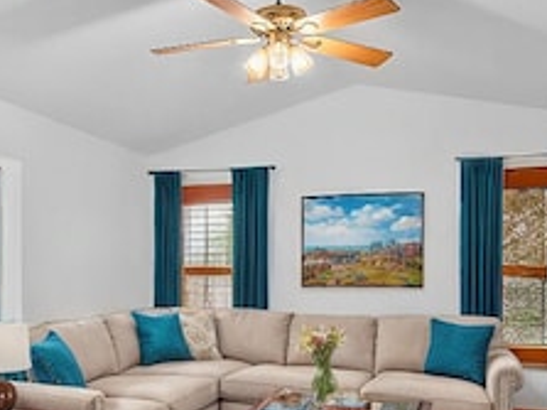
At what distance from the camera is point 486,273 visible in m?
6.02

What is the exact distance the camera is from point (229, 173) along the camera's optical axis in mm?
6774

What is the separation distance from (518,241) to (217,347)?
2.72 meters

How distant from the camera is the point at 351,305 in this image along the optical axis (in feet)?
20.9

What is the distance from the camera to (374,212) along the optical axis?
20.9 feet

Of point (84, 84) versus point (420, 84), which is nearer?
point (84, 84)

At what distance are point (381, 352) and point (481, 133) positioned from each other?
2.05 m

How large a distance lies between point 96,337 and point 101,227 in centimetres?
142

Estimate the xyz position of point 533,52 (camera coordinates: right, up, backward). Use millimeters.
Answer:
(1597, 924, -4675)

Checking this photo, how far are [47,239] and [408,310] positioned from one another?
10.3 feet

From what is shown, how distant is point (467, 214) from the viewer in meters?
6.10

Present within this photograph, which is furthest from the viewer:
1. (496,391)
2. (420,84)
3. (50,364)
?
(420,84)

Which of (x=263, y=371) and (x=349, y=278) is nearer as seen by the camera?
(x=263, y=371)

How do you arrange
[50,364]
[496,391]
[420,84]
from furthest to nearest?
[420,84] > [496,391] > [50,364]

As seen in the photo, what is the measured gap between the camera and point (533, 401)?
19.5 ft

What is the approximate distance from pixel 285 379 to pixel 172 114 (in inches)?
93.9

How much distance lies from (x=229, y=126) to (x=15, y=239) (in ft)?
7.83

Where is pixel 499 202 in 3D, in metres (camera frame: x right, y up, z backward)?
(1.84, -0.01, -6.06)

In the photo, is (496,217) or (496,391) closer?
(496,391)

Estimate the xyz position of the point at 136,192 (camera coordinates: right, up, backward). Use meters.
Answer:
(-1.36, 0.10, -6.79)

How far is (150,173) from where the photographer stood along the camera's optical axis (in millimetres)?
6843

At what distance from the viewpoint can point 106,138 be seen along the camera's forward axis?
6.22 meters

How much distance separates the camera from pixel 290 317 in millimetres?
6031
